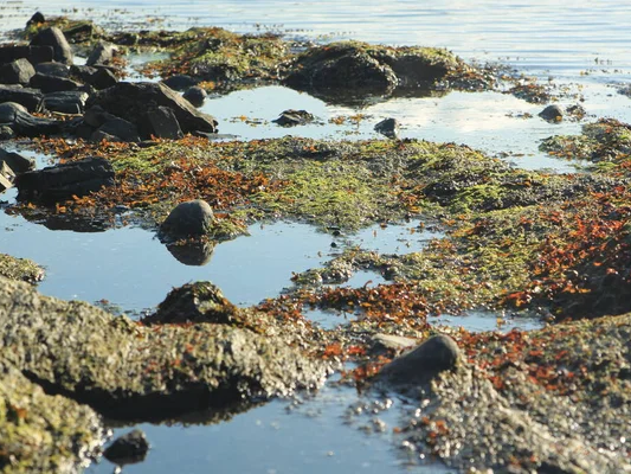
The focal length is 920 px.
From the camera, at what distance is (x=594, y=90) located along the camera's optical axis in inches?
1200

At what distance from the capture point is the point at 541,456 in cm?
853

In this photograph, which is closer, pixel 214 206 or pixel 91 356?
pixel 91 356

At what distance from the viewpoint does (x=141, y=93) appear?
23.7 m

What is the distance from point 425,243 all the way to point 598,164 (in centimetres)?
673

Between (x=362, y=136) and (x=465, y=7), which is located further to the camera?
(x=465, y=7)

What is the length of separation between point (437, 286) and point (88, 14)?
4626 centimetres

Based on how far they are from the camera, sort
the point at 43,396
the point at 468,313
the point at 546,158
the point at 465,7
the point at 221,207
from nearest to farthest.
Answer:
the point at 43,396 → the point at 468,313 → the point at 221,207 → the point at 546,158 → the point at 465,7

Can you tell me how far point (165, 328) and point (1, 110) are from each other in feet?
53.9

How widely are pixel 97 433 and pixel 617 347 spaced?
18.7 feet

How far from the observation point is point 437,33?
1764 inches

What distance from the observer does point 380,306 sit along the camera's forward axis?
41.8 ft

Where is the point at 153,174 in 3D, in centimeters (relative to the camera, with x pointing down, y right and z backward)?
(-130, -339, -1919)

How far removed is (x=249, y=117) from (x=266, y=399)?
1729 centimetres

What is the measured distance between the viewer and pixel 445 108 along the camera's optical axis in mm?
28050

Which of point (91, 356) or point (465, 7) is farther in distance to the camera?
point (465, 7)

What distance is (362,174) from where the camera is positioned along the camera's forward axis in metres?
19.4

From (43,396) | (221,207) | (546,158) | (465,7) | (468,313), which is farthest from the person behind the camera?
(465,7)

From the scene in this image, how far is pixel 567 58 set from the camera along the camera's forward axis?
36648mm

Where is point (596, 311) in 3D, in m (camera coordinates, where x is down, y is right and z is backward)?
(0.99, 3.77, -12.38)

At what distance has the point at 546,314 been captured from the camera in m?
12.6

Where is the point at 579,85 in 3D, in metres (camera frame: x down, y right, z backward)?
(-5.11, 8.93, -31.17)

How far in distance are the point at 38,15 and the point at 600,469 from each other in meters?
43.9
